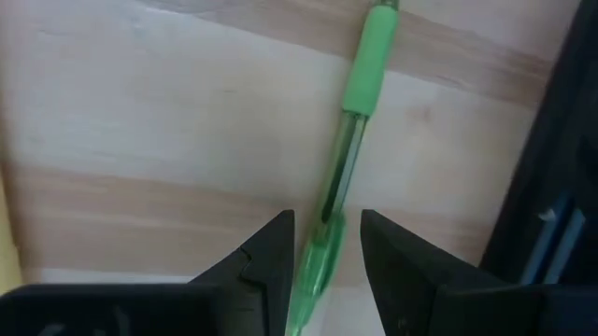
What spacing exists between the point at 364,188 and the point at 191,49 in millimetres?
78

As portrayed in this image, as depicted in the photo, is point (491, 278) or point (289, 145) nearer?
point (491, 278)

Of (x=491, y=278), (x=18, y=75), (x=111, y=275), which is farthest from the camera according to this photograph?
(x=111, y=275)

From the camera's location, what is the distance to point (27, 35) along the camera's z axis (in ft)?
0.275

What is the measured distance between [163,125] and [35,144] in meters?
0.037

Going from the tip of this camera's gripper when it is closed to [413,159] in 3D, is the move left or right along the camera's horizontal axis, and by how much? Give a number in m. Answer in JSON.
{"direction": "right", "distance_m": 0.034}

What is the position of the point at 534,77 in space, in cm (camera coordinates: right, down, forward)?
(9.6, -3.8, 12.3)

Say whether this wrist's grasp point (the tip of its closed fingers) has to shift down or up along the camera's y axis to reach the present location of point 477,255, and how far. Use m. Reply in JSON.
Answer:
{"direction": "down", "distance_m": 0.021}

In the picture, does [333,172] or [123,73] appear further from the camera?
[333,172]

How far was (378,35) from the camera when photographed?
99 millimetres

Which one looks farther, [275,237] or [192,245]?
[192,245]

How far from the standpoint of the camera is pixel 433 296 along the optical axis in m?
0.060

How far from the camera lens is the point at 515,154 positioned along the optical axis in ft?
0.428

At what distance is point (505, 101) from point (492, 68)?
0.050 ft

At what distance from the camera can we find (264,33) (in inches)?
3.81

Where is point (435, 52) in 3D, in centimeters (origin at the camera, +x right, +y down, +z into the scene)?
(5.0, -4.3, 11.1)

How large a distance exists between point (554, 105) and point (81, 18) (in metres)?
0.171

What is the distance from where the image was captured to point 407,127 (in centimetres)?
11.6

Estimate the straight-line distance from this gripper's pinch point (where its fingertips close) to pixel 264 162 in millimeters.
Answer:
31

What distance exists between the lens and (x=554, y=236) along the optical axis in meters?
0.124

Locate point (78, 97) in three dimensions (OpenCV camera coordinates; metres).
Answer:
(-0.066, -0.022, 0.090)

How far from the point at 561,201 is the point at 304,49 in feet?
0.389

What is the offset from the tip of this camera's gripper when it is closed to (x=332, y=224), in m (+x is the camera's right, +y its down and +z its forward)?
(0.002, 0.002, 0.007)

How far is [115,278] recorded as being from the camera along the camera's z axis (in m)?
0.107

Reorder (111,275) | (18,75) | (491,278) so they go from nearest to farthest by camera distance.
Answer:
(491,278) → (18,75) → (111,275)

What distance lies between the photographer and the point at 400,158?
0.390ft
